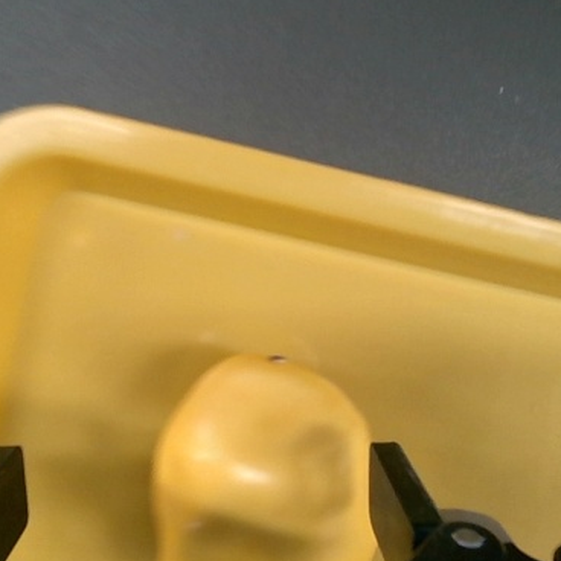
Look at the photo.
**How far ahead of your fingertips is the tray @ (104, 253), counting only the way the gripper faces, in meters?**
0.044 meters

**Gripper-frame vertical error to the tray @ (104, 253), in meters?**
up 0.061 meters

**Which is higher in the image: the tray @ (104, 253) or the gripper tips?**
the tray @ (104, 253)

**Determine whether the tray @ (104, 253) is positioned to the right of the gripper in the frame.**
nope

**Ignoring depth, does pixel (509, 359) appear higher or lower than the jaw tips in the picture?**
higher

